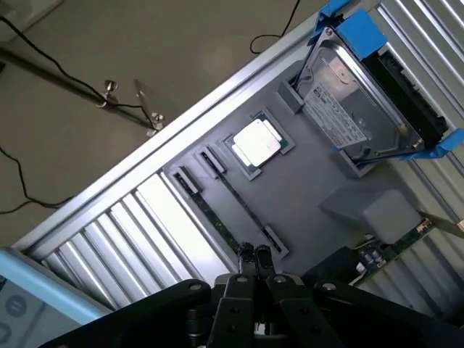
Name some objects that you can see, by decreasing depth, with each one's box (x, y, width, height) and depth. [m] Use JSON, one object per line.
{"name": "green circuit board", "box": [353, 219, 81, 67], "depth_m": 0.246}
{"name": "silver hard drive", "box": [295, 28, 129, 134], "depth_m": 0.215}
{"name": "gray plastic block", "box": [320, 188, 101, 56], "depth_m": 0.182}

